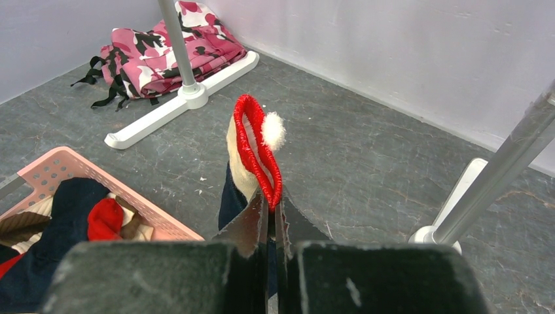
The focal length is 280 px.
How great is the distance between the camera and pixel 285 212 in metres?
0.10

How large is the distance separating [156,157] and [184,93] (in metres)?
0.15

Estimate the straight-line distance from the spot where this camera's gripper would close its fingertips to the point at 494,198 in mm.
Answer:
237

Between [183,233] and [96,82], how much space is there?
509 mm

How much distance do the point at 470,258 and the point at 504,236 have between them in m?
0.07

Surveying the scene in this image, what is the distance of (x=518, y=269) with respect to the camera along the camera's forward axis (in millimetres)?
364

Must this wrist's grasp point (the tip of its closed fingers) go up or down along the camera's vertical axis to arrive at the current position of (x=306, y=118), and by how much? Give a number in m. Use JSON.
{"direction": "up", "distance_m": 0.093}

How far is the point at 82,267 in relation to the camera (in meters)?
0.03

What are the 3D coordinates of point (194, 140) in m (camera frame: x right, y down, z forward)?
(-0.152, -0.032, 0.523)

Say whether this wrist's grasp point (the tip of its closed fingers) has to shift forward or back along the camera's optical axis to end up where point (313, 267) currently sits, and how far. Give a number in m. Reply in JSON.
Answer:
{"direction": "back", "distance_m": 0.118}

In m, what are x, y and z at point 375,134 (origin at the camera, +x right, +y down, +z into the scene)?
(0.184, -0.043, 0.520)

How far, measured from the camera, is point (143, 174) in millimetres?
477

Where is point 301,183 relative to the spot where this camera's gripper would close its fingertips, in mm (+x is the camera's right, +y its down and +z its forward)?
(43, 25, 307)

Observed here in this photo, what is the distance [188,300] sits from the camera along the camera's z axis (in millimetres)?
30

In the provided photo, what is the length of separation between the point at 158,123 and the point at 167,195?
0.534 feet

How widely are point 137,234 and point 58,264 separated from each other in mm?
91

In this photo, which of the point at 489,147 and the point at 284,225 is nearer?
the point at 284,225

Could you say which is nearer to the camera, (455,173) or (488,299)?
(488,299)

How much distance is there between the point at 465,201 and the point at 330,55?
0.43 m

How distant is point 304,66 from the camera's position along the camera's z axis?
0.66 metres

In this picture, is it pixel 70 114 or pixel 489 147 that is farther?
pixel 70 114

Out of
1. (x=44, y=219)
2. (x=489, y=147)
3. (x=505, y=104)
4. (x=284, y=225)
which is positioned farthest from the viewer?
(x=489, y=147)

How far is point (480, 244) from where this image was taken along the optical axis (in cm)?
38.5

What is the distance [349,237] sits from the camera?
1.304 ft

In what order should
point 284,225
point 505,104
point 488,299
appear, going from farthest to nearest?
point 505,104
point 488,299
point 284,225

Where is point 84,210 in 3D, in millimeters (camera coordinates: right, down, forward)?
(-269, 75, 394)

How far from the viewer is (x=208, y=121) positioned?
554 mm
